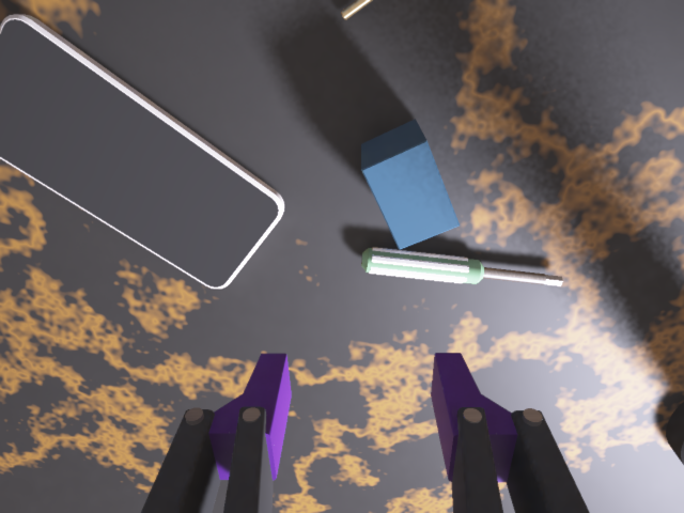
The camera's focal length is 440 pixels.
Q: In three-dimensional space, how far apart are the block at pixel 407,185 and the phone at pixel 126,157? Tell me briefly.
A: That's roughly 5.7in.
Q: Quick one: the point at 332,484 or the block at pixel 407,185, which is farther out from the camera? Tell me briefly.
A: It's the point at 332,484.
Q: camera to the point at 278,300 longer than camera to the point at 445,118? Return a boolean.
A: true
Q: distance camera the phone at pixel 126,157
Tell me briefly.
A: It's 8.9in away.
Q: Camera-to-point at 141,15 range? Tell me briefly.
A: It's roughly 8.0in from the lens.
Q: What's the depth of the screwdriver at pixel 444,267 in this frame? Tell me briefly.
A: Close to 9.6in.
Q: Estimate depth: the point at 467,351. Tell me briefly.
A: Estimated at 11.4in.
